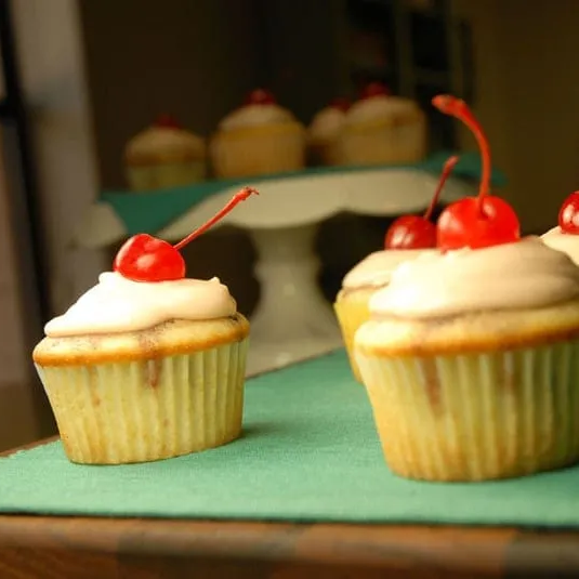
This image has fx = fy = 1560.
For the maraschino cherry at column 479, row 208, the width is 2 cm.
At full length, the maraschino cherry at column 479, row 208 measures close to 5 cm.
The estimated depth of the fluted cupcake wrapper at column 486, row 410 from the camera is 48 cm.
